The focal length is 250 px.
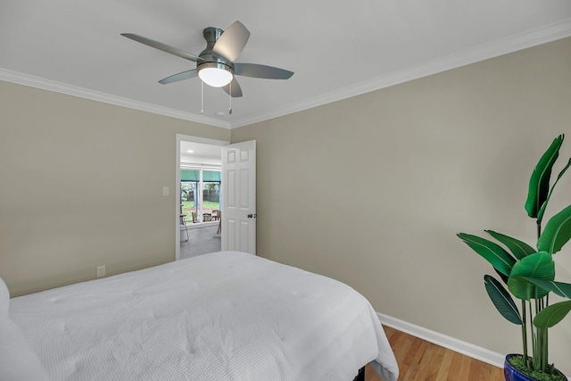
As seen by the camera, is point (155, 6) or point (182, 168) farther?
point (182, 168)

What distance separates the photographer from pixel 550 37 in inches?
65.7

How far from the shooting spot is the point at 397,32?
67.0 inches

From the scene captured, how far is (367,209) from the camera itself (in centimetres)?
255

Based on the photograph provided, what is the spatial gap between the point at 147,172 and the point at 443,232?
334 cm

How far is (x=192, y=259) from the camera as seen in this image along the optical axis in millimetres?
2176

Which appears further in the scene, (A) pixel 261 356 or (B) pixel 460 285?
(B) pixel 460 285

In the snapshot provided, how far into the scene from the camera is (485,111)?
6.24 feet

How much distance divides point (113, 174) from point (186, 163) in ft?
19.2

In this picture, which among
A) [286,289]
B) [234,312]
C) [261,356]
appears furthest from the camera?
[286,289]

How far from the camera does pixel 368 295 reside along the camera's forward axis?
2543 millimetres

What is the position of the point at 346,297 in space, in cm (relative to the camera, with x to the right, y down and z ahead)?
(38, 66, 152)

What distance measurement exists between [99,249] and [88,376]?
2373 millimetres

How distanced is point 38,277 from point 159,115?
2.16 metres

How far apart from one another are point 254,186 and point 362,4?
2523mm

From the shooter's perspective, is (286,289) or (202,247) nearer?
(286,289)

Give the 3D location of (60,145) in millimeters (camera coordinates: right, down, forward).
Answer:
(-2334, -462, 2541)

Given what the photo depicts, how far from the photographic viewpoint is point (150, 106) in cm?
312

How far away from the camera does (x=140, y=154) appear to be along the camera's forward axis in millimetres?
3080

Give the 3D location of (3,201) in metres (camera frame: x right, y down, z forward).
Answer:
(-2.60, 0.10, 2.26)

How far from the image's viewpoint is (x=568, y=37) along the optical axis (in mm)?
1636

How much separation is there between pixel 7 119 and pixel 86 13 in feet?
5.32

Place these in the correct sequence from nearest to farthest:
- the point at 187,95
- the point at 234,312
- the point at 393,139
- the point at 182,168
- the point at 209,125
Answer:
the point at 234,312 < the point at 393,139 < the point at 187,95 < the point at 209,125 < the point at 182,168
